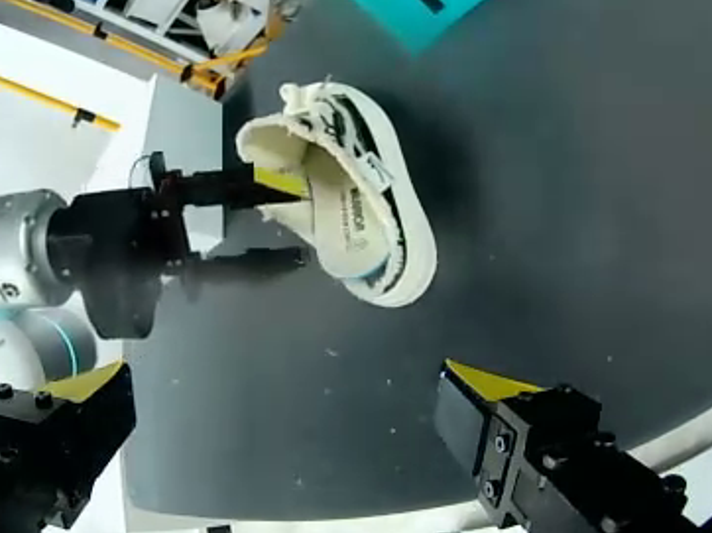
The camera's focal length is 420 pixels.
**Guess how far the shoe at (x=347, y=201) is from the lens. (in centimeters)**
33.0 centimeters from the camera.

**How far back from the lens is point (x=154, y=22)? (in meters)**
1.932 meters or so.

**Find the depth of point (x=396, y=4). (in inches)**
Point (x=396, y=4) sits about 13.1 inches away.

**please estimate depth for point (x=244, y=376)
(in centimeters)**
I'd estimate 46.6 centimeters.

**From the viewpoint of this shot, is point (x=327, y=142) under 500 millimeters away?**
yes

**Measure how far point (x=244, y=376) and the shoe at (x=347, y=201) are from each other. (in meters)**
They're about 0.258 meters apart.

